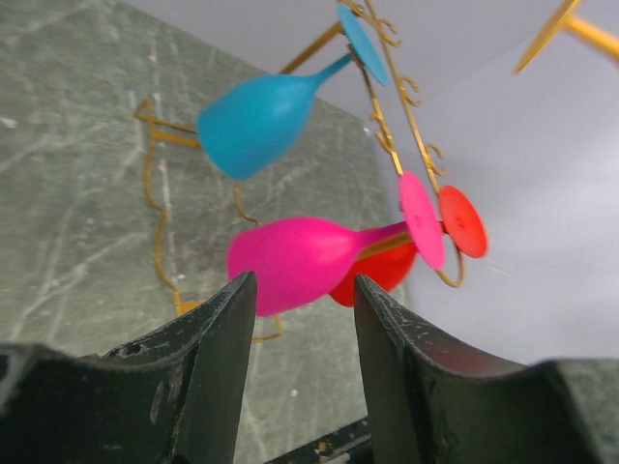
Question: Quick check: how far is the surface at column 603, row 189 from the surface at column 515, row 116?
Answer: Roughly 0.231 meters in a straight line.

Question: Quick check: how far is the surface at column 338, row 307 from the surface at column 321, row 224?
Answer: Roughly 0.420 meters in a straight line.

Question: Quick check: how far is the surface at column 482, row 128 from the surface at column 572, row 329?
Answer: Roughly 0.464 meters in a straight line.

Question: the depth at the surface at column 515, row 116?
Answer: Depth: 0.816 meters.

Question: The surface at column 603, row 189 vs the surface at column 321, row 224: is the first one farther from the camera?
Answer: Yes.

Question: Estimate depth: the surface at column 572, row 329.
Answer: 0.721 meters.

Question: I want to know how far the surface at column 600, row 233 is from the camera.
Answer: 0.701 meters from the camera.

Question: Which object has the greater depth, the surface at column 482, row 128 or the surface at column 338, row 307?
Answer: Looks like the surface at column 482, row 128.

